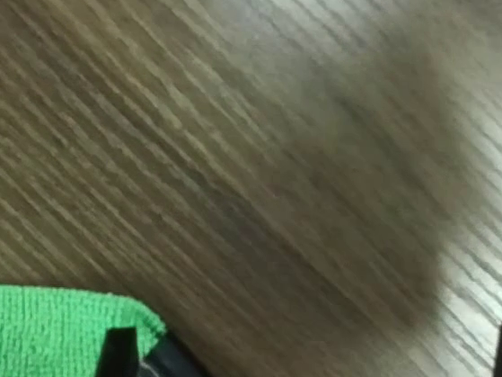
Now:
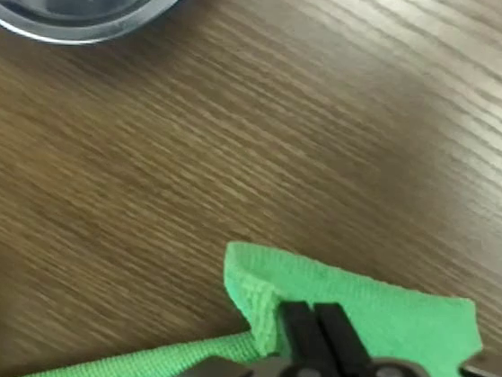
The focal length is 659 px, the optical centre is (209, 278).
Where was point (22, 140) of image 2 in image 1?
out of view
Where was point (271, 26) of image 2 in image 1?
out of view
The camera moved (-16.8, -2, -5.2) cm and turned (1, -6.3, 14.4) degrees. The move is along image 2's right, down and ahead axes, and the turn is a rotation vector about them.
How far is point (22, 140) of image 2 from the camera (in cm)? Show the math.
Same point in image 1: out of view, so can't triangulate
Estimated depth ≈ 25.4 cm
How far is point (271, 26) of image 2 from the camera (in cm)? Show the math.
Same point in image 1: out of view, so can't triangulate
Estimated depth ≈ 24.2 cm
